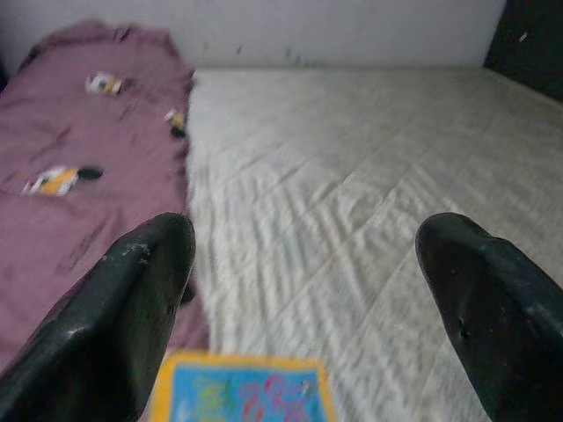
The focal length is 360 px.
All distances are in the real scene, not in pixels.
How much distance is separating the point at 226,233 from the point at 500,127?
0.868 meters

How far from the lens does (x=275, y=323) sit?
0.458 meters

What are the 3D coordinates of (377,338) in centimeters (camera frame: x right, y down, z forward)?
(11.7, 15.7, 44.7)

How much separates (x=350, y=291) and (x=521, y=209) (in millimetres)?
430

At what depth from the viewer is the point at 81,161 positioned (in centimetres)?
69.1

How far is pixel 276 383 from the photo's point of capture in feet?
1.227

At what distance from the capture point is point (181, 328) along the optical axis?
41.9 centimetres

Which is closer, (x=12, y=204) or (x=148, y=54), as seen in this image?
(x=12, y=204)

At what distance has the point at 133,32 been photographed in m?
1.109

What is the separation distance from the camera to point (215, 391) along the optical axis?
0.346m

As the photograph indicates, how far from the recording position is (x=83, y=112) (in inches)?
33.33

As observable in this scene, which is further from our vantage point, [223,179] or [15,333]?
[223,179]

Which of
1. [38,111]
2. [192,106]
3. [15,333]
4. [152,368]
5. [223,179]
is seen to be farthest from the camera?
[192,106]

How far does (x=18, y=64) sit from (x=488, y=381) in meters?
1.485

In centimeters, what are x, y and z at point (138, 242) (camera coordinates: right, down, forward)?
(-3.1, 0.6, 7.4)

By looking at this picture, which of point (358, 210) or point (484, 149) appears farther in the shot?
point (484, 149)

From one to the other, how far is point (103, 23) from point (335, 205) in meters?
0.985

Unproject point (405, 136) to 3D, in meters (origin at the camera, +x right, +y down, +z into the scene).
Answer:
(0.313, -0.199, 0.916)

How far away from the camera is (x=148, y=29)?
3.727ft

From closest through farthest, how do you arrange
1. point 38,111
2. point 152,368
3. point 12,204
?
point 152,368 → point 12,204 → point 38,111

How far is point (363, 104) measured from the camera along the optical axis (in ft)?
3.520

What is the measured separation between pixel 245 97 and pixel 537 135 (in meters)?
0.828

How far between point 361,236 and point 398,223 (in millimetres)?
82
